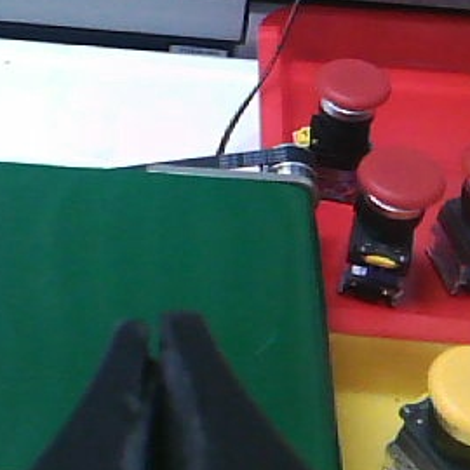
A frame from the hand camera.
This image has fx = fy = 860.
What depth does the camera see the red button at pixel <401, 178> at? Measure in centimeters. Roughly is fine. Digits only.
38
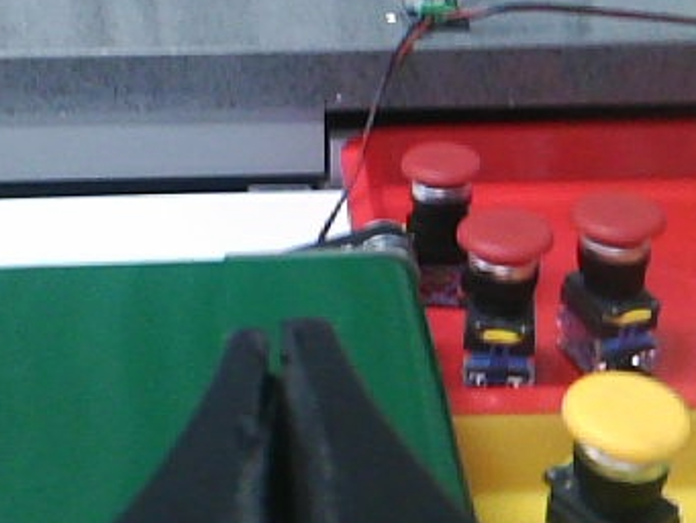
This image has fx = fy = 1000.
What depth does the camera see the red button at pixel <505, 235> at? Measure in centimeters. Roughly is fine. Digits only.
40
